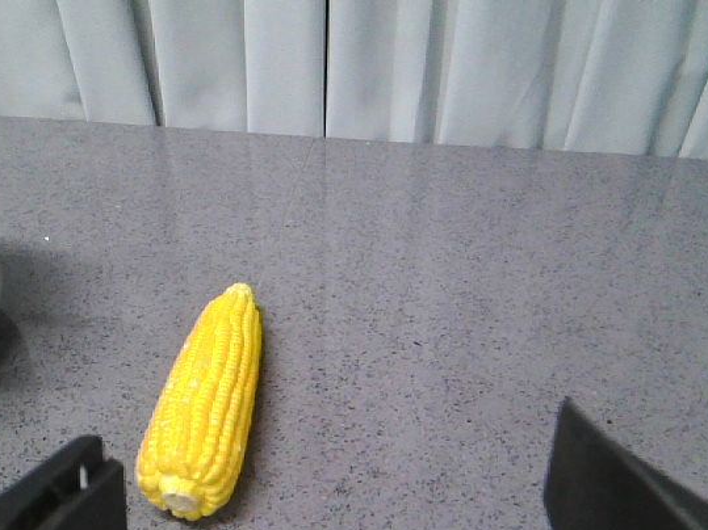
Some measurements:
(1) How long is a straight line from the fingertips to the corn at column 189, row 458 (millimeters)? Tell me briefly.
Solution: Looks like 203 mm.
